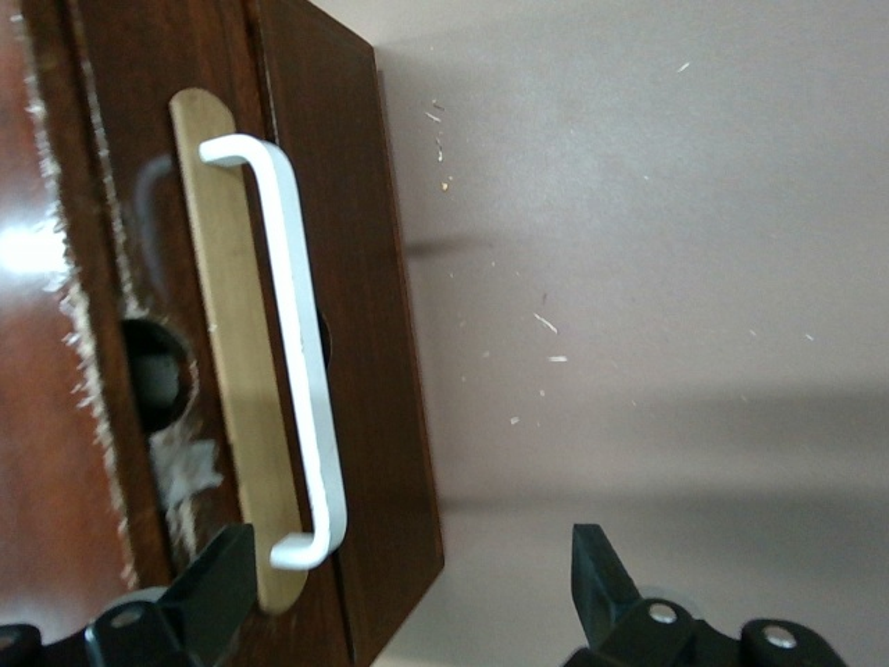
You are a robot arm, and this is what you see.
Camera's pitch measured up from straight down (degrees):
25 degrees
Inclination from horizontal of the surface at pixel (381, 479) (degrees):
88 degrees
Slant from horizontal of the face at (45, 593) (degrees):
0 degrees
